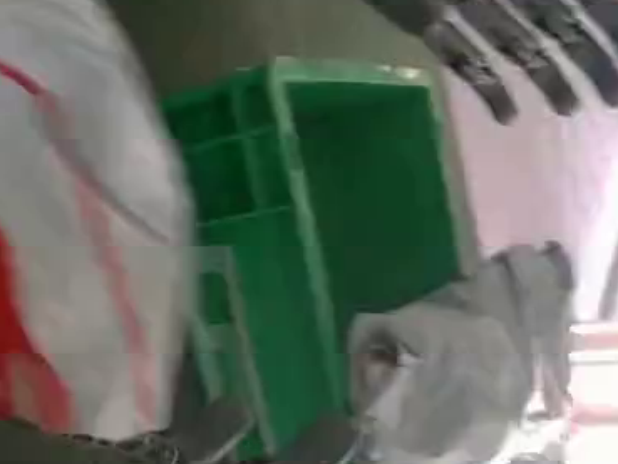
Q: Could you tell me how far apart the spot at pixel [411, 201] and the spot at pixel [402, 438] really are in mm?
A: 290 mm.
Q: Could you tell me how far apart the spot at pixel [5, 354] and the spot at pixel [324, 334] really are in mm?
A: 183 mm.
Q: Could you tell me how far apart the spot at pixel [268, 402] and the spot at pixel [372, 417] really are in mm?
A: 81 mm.
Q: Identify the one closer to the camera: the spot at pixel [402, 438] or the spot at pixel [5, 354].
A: The spot at pixel [5, 354].
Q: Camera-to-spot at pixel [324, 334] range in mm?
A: 440 mm.
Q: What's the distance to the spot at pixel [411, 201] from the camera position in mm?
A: 664 mm.
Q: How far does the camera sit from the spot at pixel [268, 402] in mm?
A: 469 mm.
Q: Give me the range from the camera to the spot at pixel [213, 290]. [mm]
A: 479 mm.
